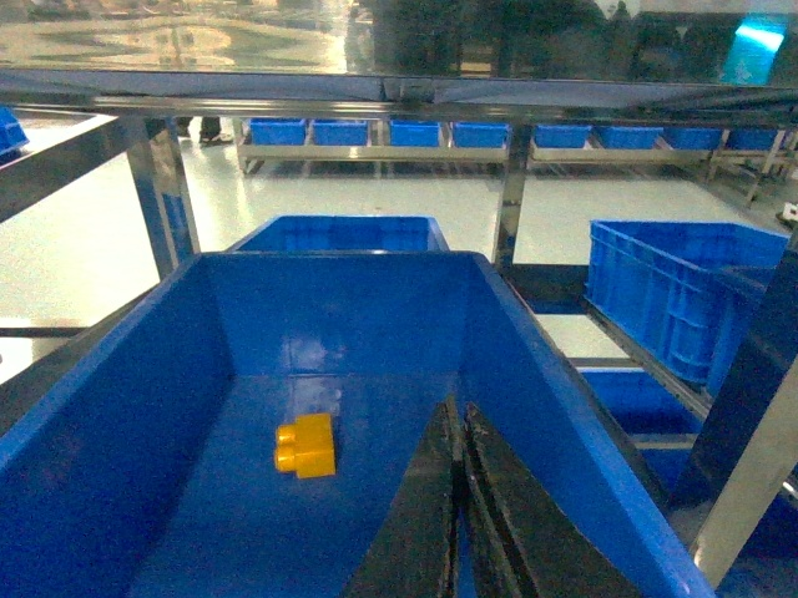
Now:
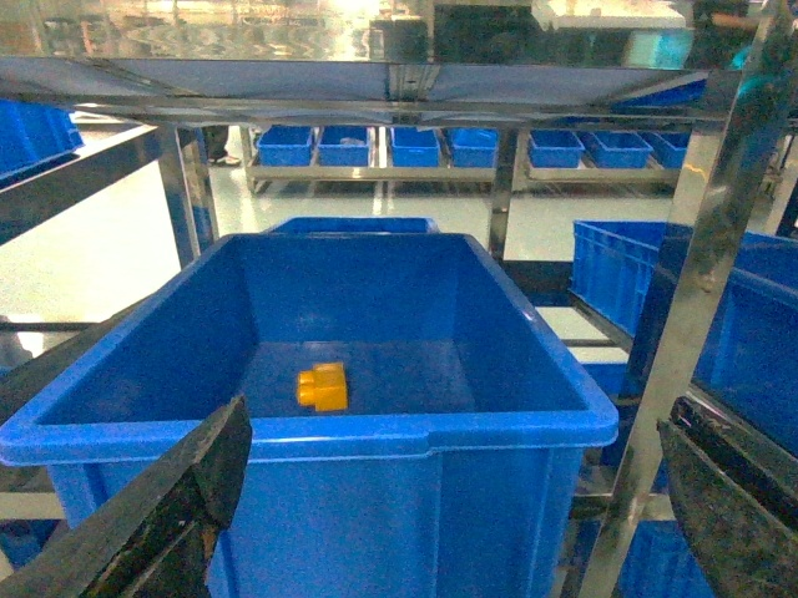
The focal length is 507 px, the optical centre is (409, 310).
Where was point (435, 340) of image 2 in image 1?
[438, 372]
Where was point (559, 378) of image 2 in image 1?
[622, 521]
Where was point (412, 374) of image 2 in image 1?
[412, 420]
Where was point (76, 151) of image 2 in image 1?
[19, 147]
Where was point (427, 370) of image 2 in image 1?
[429, 415]
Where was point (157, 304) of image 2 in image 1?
[85, 375]
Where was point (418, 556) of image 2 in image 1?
out of view
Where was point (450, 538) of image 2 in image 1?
out of view
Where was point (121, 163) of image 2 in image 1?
[76, 161]
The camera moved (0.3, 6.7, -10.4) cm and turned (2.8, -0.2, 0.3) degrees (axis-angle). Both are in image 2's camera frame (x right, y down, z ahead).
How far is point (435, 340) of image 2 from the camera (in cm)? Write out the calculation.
In image 1: (438, 372)
Lens distortion: small
With the camera's turn undone = (438, 372) rotated by (-2.8, 0.2, -0.3) degrees = (440, 397)
Parallax in y = 397 - 340 = 57 px
Pixels from centre = 397 - 310 = 87 px
Depth = (focal length · move down - pixels from centre · move ahead) / parallax = (507 · 6.7 - 87 · (-10.4)) / 57 = (3396.9 - (-904.8)) / 57 = 4301.7 / 57 = 75.5 cm
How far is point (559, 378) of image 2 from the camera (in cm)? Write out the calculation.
In image 1: (622, 521)
Lens distortion: small
With the camera's turn undone = (622, 521) rotated by (-2.8, 0.2, -0.3) degrees = (630, 550)
Parallax in y = 550 - 378 = 172 px
Pixels from centre = 550 - 310 = 240 px
Depth = (focal length · move down - pixels from centre · move ahead) / parallax = (507 · 6.7 - 240 · (-10.4)) / 172 = (3396.9 - (-2496)) / 172 = 5892.9 / 172 = 34.3 cm
